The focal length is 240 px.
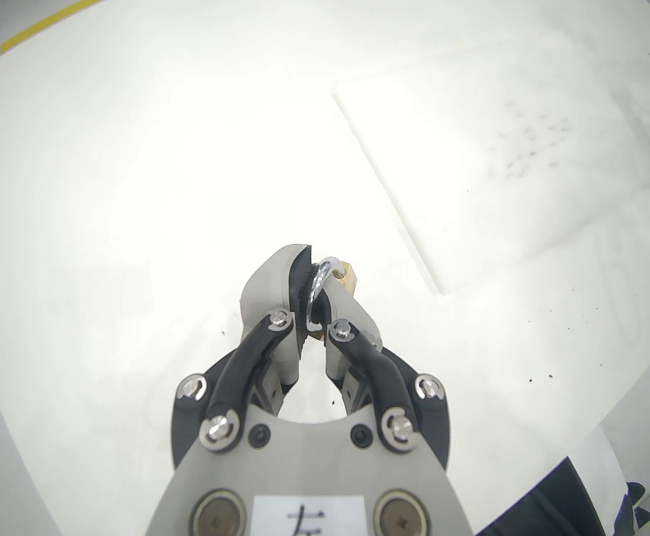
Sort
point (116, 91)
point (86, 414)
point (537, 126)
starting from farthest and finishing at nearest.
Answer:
point (537, 126) > point (116, 91) > point (86, 414)

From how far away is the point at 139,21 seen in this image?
0.21 metres

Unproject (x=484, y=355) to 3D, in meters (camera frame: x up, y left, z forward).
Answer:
(-0.069, -0.134, 0.189)

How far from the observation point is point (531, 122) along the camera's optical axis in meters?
0.22

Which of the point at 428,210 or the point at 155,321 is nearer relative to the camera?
the point at 155,321

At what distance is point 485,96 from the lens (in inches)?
8.53

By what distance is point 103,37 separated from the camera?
0.20 metres

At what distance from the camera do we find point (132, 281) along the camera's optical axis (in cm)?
17.6

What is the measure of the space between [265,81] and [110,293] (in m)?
0.21

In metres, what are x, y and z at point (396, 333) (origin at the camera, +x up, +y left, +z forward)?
(-0.049, -0.061, 0.186)

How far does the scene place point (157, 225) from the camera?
0.18 metres

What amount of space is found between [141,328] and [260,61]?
0.803ft

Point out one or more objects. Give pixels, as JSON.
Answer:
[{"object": "silver shackle", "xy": [316, 291]}, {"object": "lock", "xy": [348, 274]}]

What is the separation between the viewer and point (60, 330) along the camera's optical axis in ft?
0.55

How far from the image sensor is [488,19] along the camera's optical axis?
234 millimetres

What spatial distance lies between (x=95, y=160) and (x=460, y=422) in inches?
14.11

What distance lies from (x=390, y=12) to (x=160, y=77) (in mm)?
231

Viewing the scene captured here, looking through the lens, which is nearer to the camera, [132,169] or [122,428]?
[122,428]
